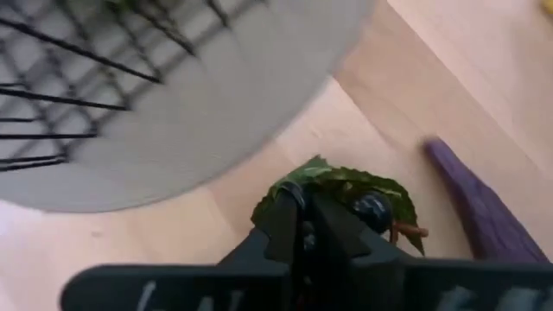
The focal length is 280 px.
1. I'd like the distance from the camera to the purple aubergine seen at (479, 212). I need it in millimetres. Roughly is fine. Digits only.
120
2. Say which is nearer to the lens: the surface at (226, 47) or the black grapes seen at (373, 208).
black grapes seen at (373, 208)
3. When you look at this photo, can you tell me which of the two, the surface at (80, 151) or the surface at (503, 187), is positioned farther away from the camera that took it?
surface at (80, 151)
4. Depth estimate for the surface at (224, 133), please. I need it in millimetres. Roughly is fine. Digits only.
158
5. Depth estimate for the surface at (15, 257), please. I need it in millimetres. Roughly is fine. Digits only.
174
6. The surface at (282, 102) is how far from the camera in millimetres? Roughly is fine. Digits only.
154
